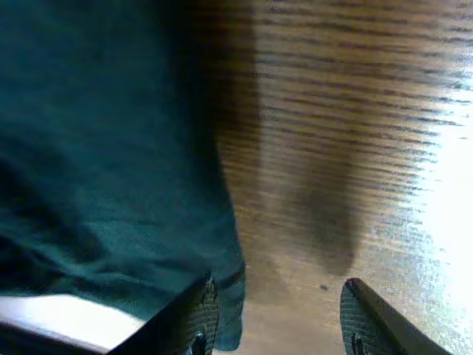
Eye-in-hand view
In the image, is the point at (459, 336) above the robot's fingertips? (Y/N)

N

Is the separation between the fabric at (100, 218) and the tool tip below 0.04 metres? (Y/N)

N

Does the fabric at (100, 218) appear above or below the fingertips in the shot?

above

